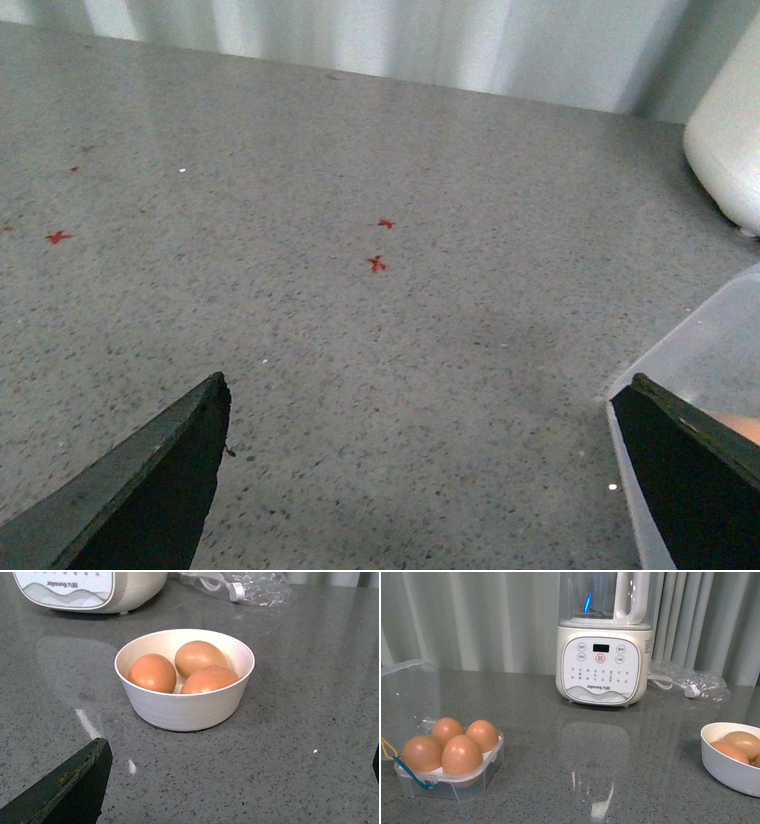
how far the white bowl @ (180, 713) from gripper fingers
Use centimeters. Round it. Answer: 15 cm
